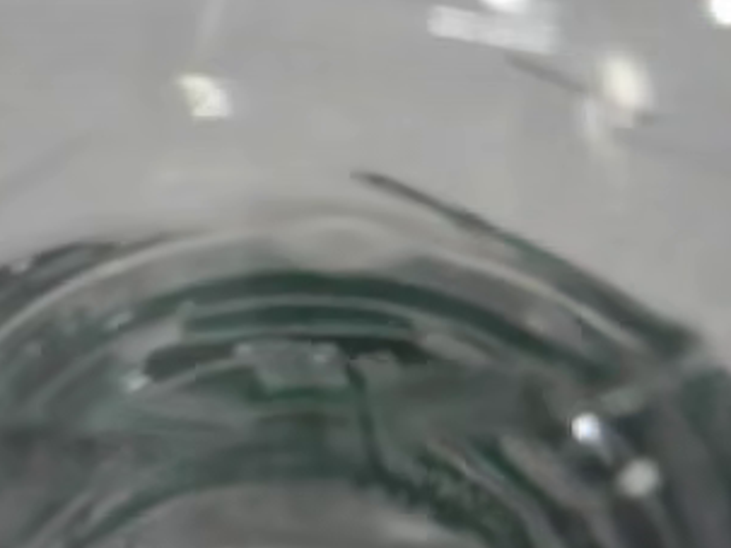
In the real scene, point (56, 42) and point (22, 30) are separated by 0.014m, point to point.
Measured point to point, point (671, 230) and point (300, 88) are 0.118m apart.
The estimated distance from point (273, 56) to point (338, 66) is 0.021m.
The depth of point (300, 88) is 0.355m.
